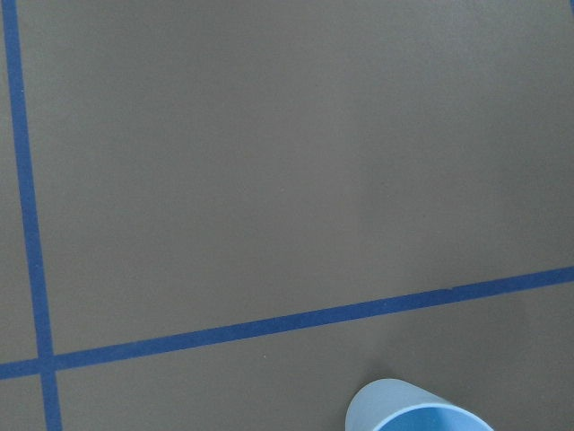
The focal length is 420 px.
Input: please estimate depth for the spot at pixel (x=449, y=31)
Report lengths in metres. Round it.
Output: Roughly 0.30 m from the viewpoint.
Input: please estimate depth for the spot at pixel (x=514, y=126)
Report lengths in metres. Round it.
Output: Roughly 0.29 m from the viewpoint.
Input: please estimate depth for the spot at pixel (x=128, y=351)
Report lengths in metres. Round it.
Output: Roughly 0.28 m from the viewpoint.
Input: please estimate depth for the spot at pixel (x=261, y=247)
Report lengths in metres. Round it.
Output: Roughly 0.28 m from the viewpoint.
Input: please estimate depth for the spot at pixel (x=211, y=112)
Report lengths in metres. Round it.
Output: Roughly 0.29 m from the viewpoint.
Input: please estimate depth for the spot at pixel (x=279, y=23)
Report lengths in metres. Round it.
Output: Roughly 0.29 m from the viewpoint.
